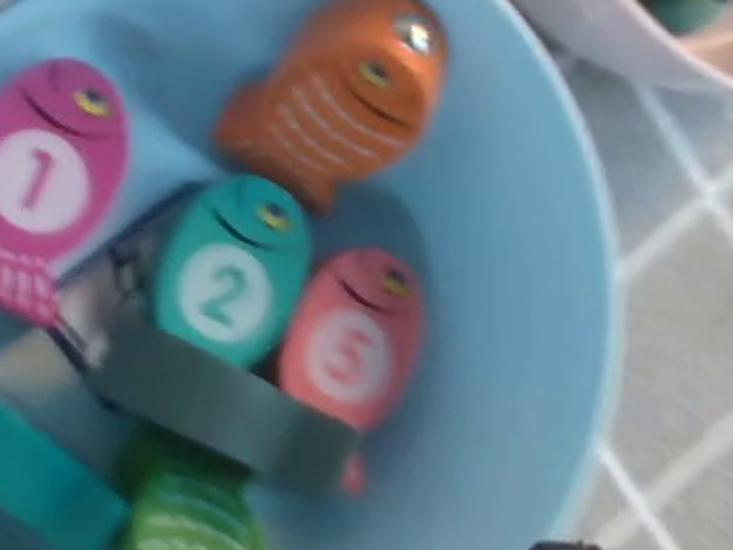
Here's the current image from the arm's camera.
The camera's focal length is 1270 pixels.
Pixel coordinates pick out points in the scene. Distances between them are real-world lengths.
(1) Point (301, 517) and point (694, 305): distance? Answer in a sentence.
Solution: I'd say 92 mm.
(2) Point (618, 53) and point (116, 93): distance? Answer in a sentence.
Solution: I'd say 85 mm.
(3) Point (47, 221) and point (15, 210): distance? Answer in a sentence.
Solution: I'd say 5 mm.
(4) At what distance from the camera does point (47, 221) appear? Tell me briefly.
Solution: About 191 mm from the camera.
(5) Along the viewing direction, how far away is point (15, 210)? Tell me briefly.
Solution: 189 mm or so.
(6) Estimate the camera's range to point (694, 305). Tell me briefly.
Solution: Roughly 255 mm.
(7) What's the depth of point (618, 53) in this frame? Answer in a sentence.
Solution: It's roughly 222 mm from the lens.
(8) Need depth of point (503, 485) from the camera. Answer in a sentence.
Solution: I'd estimate 200 mm.
